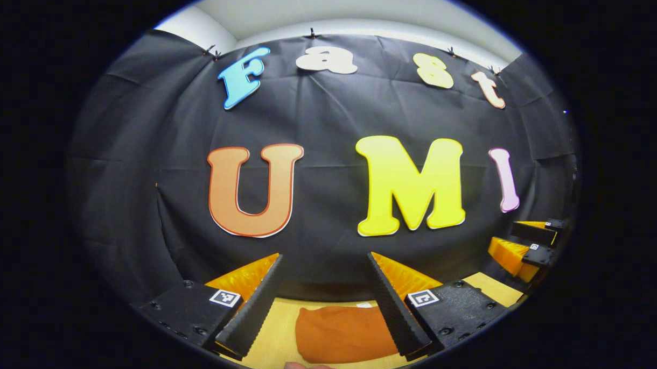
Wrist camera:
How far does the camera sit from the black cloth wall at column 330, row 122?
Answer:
47.7 centimeters from the camera.
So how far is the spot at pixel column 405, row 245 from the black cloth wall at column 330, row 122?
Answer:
I'd say 45.5 centimeters.
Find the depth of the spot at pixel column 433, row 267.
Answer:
About 42.4 centimeters.
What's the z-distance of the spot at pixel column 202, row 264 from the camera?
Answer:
I'd estimate 43.8 centimeters.
